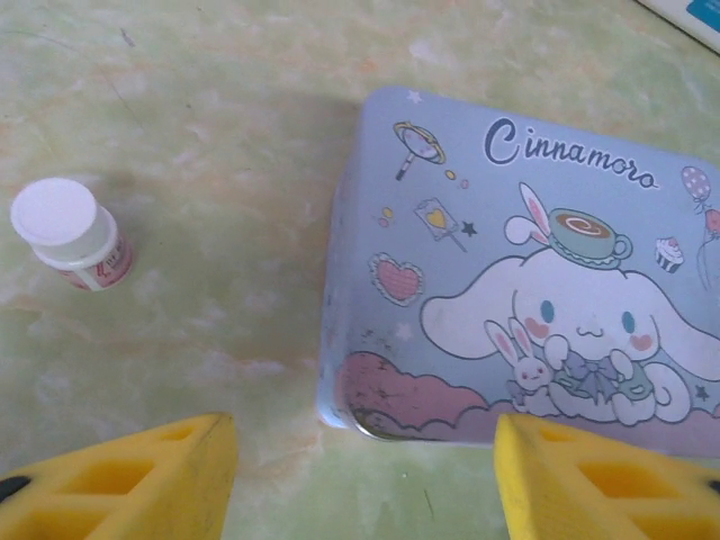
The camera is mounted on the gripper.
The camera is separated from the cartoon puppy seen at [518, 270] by 0.159m.
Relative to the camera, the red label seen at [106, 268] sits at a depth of 0.174m.
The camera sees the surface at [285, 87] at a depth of 0.248m.
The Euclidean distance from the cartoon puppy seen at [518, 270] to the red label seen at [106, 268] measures 0.158m.
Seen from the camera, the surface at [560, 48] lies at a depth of 0.321m.
